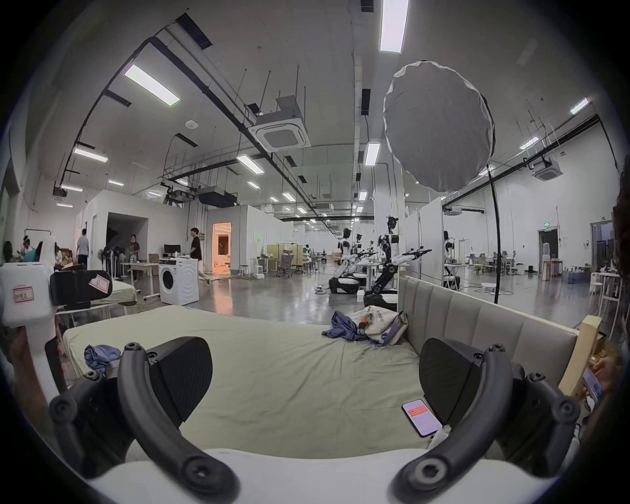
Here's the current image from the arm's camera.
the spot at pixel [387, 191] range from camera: 6.121m.
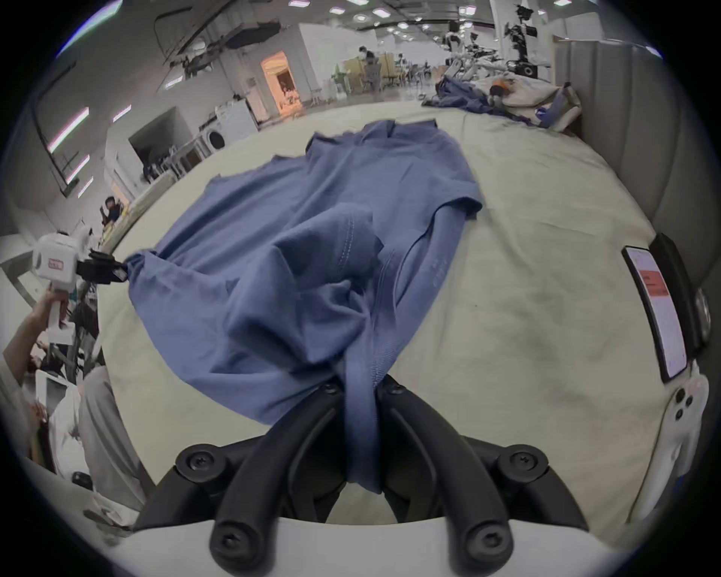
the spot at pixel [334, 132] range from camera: 0.425m.
